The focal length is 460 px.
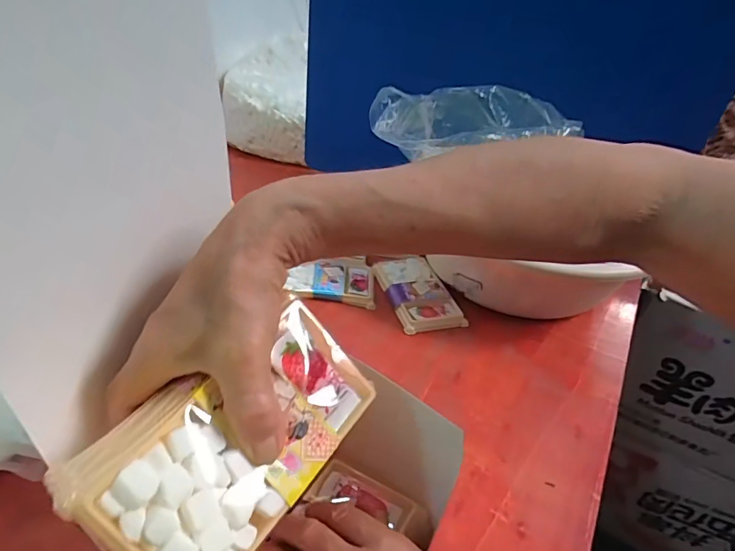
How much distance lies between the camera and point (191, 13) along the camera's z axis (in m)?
1.341

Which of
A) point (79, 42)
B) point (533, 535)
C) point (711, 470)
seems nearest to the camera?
point (533, 535)

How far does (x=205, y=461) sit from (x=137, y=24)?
1577mm

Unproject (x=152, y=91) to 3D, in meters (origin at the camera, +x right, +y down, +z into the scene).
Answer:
(-0.738, -0.626, 1.546)

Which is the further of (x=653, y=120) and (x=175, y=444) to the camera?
(x=653, y=120)

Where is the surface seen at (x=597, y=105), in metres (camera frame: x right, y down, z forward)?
(0.313, -0.233, 0.676)

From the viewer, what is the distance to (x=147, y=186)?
175.2 cm

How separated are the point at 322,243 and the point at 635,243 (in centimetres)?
16.0

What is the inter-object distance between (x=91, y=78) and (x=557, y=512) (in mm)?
1726

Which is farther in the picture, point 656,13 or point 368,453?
point 656,13

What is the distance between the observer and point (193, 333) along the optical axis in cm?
19.5

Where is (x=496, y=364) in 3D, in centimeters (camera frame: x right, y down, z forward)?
(14.1, 10.1, 52.1)

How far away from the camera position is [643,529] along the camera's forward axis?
0.990 meters

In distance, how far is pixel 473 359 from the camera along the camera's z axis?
521mm

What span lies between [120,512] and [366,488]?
7.28 inches

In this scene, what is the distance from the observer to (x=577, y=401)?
19.26 inches

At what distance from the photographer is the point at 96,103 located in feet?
5.039

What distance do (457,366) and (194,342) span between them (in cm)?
36.6

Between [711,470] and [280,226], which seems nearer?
[280,226]

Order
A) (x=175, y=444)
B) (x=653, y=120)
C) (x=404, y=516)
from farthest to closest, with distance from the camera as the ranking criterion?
(x=653, y=120)
(x=404, y=516)
(x=175, y=444)

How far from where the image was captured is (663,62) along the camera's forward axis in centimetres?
60.3

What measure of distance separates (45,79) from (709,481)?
6.635ft

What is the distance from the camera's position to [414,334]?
0.542 metres
